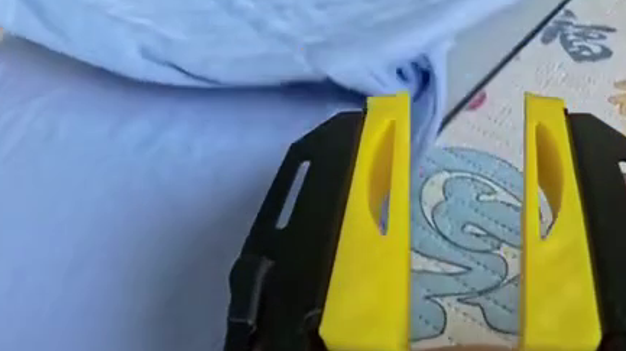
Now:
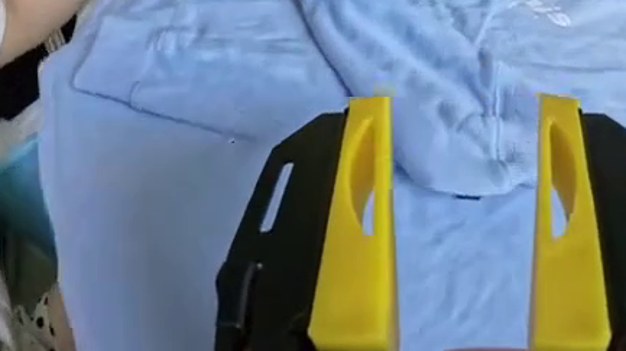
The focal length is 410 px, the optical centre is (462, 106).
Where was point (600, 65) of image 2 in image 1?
[307, 4]
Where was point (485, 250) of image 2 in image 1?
[130, 187]
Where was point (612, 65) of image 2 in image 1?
[321, 0]
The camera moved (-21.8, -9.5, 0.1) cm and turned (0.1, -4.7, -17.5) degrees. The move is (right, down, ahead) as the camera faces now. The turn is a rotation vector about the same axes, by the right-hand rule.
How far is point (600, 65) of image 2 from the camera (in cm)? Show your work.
Match in image 1: (307, 4)
Lens distortion: too large to triangulate
Depth ≈ 38.6 cm
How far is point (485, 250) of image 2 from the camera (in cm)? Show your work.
Match in image 1: (130, 187)
Lens distortion: too large to triangulate
Depth ≈ 23.0 cm
